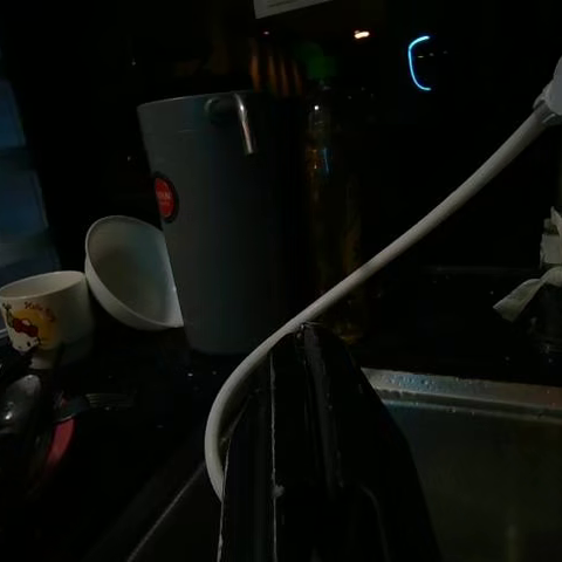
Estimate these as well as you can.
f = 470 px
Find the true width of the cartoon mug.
About 3.1 inches across.
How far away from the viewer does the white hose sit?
It's 13.6 inches away.
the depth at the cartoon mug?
The cartoon mug sits about 17.3 inches away.
